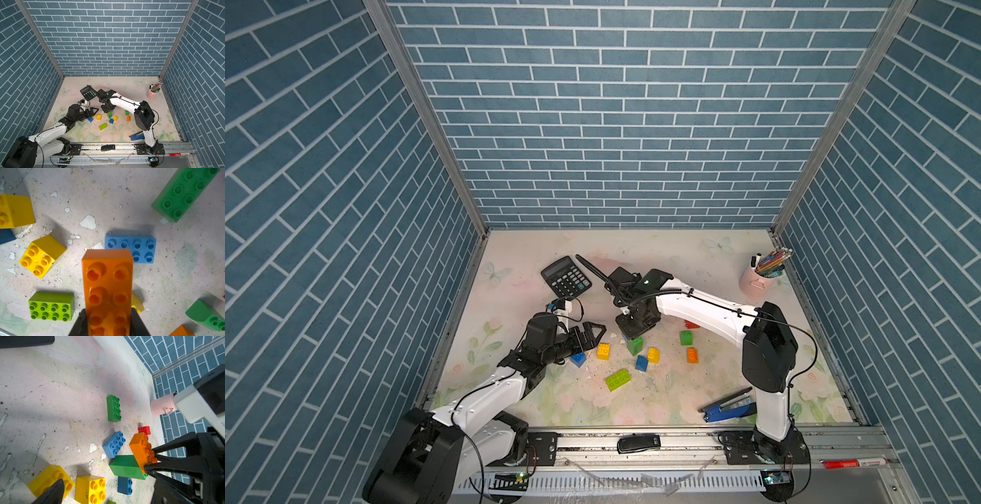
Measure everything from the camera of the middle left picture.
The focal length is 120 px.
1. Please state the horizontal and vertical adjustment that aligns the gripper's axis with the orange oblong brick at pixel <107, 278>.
0.0 centimeters to the right, 3.8 centimeters up
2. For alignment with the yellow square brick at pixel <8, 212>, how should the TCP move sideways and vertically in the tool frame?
10.2 centimeters to the left, 6.2 centimeters up
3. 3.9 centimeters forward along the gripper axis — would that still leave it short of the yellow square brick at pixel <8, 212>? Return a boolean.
true
